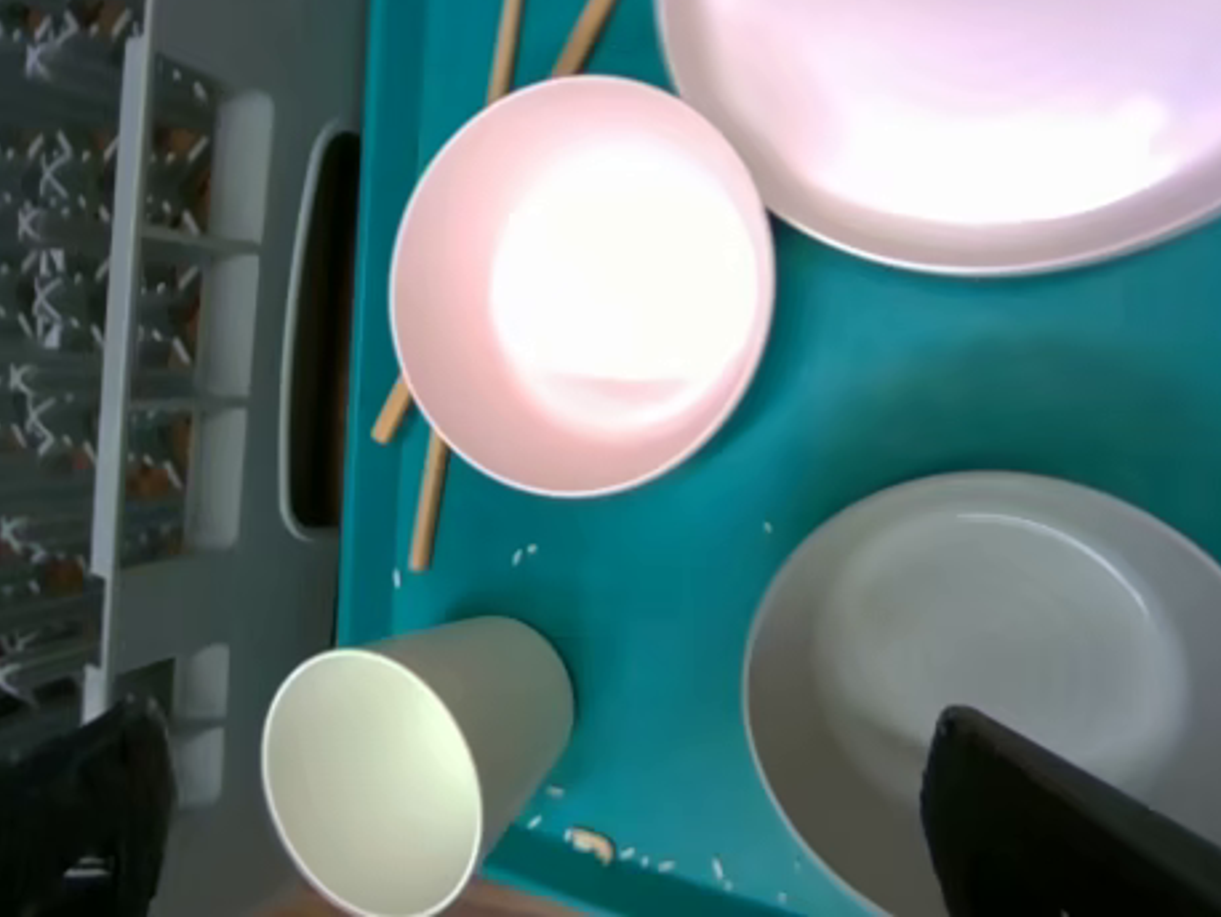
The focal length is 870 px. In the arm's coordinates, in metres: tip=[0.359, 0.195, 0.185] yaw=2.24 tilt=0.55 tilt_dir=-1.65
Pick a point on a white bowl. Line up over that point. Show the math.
White bowl: at (993, 593)
Spot straight below the gripper: (799, 513)
Error right in the picture ~ 0.053 m
Error up in the picture ~ -0.018 m
Picture right, in the arm's axes = (cos(yaw), sin(yaw)) = (cos(2.24), sin(2.24)) = (-0.620, 0.784)
Picture up, in the arm's axes = (-sin(yaw), cos(yaw)) = (-0.784, -0.620)
Move = error right * picture right + error up * picture up = 0.053 * (-0.620, 0.784) + (-0.018) * (-0.784, -0.620) = (-0.019, 0.053) m
Goal = tip + move = (0.359, 0.195) + (-0.019, 0.053) = (0.340, 0.248) m
Distance to move = sqrt((-0.019)**2 + 0.053**2) = 0.056 m
Lined up to begin with (within 0.02 m)? 0.056 >= 0.02, so no
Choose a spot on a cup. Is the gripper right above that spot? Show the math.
Cup: at (459, 715)
Spot straight below the gripper: (799, 513)
Error right in the picture ~ -0.075 m
Error up in the picture ~ -0.048 m
Picture right, in the arm's axes = (cos(yaw), sin(yaw)) = (cos(2.24), sin(2.24)) = (-0.620, 0.784)
Picture up, in the arm's axes = (-sin(yaw), cos(yaw)) = (-0.784, -0.620)
Move = error right * picture right + error up * picture up = -0.075 * (-0.620, 0.784) + (-0.048) * (-0.784, -0.620) = (0.084, -0.029) m
Goal = tip + move = (0.359, 0.195) + (0.084, -0.029) = (0.443, 0.166) m
Distance to move = sqrt(0.084**2 + (-0.029)**2) = 0.089 m
Lined up (within 0.02 m)? 0.089 >= 0.02, so no
